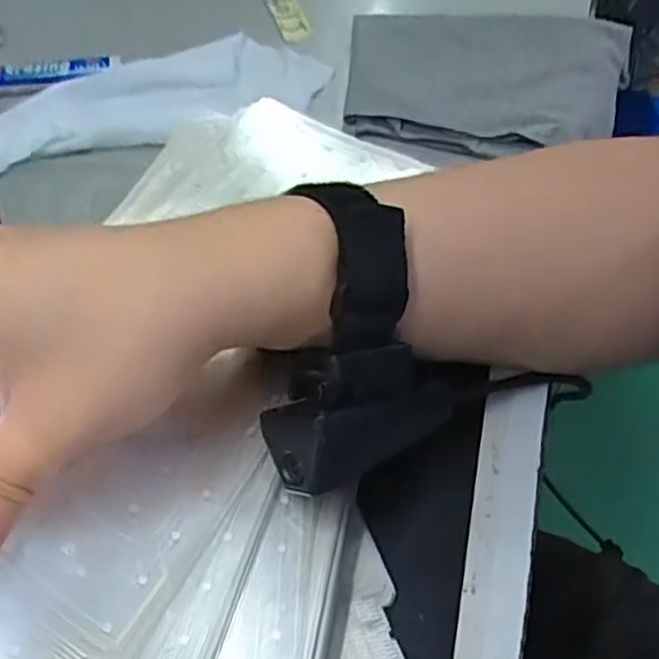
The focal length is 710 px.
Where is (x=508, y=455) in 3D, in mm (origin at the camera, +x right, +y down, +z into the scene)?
(77, 55, 304)

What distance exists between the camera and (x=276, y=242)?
0.229 meters

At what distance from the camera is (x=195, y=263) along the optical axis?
0.722 feet

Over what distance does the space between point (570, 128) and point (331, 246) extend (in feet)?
0.881

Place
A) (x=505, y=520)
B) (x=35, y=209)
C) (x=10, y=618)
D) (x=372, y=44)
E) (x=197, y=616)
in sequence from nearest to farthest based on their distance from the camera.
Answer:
(x=10, y=618) → (x=197, y=616) → (x=505, y=520) → (x=35, y=209) → (x=372, y=44)

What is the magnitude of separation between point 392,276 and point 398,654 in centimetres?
13.5

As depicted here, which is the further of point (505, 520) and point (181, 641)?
point (505, 520)

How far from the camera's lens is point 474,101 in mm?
450

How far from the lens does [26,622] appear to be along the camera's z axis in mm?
199

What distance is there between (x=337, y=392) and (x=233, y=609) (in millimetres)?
80

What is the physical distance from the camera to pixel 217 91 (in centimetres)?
45.5

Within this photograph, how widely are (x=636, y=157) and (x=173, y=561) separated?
23.8cm

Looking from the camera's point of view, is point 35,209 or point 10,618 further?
point 35,209

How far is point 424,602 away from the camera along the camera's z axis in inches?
10.30

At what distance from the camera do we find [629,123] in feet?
4.274

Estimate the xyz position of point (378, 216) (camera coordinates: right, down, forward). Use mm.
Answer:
(16, -36, 240)

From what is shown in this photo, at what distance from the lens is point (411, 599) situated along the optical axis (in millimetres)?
261

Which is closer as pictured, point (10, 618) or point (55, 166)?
point (10, 618)

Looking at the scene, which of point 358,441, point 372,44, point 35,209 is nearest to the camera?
point 358,441

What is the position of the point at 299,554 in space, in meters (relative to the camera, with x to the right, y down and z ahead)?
(-0.011, 0.079, 0.239)

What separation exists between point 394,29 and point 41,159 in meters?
0.243

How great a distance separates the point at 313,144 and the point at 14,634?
0.908 ft

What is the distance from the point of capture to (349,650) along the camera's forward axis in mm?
245
